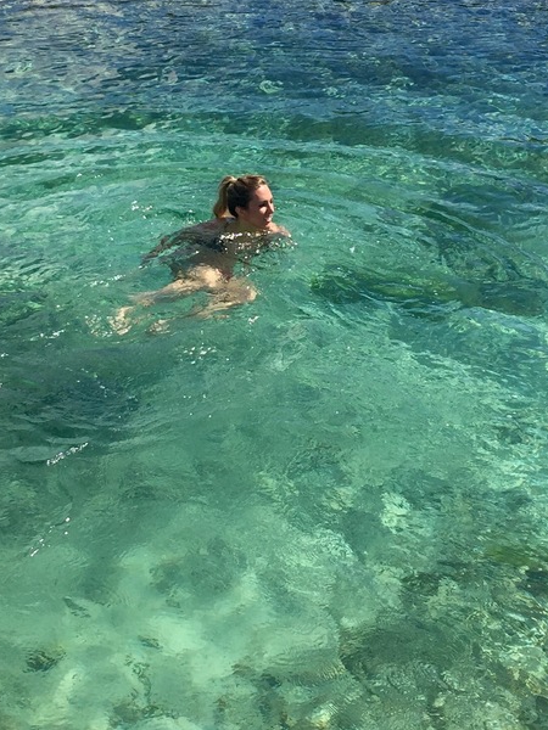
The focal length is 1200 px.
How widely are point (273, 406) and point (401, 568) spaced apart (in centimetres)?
147

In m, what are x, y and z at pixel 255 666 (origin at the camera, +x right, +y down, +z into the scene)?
(-0.09, 1.29, 5.30)

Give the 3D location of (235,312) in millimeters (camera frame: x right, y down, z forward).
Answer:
(-252, -349, 7801)

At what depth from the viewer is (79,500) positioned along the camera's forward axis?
6223 mm

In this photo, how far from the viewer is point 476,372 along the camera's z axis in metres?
7.44

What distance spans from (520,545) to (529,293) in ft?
8.74

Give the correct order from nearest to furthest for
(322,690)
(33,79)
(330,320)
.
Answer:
(322,690), (330,320), (33,79)

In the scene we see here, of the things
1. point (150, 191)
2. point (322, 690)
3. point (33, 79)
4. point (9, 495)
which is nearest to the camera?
point (322, 690)

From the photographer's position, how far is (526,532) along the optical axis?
243 inches

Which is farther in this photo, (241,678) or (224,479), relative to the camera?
(224,479)

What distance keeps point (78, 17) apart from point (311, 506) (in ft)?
29.9

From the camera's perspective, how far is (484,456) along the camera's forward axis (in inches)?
264

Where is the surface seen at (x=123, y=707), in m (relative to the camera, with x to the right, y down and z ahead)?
(-0.62, 1.41, 5.07)

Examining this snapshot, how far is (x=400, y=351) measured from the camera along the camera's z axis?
7617 millimetres

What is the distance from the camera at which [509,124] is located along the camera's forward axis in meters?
11.2

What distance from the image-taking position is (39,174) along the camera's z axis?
963cm

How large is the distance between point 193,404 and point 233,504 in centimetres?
90

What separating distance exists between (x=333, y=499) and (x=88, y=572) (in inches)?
52.9

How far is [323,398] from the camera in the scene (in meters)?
7.11

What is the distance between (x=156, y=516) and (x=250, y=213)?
2.46 meters

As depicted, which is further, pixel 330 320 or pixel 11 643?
pixel 330 320

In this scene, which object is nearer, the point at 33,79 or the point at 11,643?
the point at 11,643

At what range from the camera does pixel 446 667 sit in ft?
17.5
